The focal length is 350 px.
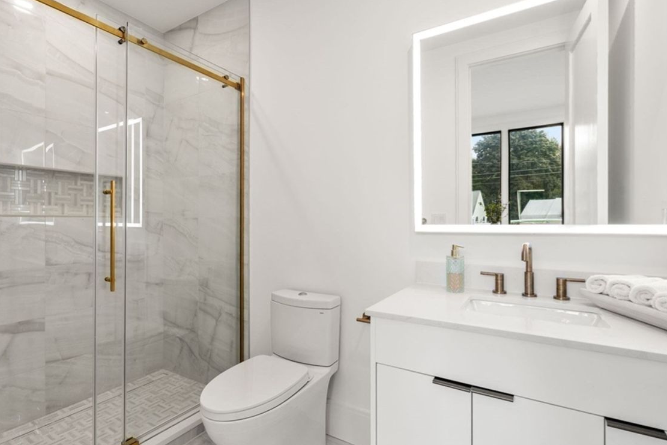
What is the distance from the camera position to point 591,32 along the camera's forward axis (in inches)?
50.8

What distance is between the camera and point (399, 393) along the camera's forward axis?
3.60ft

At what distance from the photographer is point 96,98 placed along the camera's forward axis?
5.11 feet

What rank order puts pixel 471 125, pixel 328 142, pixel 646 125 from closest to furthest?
1. pixel 646 125
2. pixel 471 125
3. pixel 328 142

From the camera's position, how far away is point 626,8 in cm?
124

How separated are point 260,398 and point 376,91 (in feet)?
4.71

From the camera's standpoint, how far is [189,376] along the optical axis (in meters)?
1.96

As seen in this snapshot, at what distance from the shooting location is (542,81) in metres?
1.36

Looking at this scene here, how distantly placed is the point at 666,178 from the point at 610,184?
0.47 feet

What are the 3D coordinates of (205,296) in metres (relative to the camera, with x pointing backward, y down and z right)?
(-2.02, 0.44, -0.76)

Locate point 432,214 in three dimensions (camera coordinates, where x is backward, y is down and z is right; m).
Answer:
(-1.56, -0.04, 0.44)

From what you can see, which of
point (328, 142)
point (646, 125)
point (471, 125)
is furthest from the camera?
point (328, 142)

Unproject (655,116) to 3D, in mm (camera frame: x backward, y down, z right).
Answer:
(-1186, -350, 1067)

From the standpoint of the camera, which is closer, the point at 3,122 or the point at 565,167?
the point at 565,167

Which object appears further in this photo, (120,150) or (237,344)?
(237,344)

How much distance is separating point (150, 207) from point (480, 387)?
165 centimetres

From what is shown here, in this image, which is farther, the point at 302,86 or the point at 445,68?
the point at 302,86

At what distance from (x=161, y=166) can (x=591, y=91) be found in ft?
6.28

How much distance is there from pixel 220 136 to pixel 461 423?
1844 mm

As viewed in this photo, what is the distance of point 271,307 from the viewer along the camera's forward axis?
1842mm

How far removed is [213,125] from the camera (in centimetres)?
202

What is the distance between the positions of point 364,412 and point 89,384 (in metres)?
1.45

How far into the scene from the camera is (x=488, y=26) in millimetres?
1445
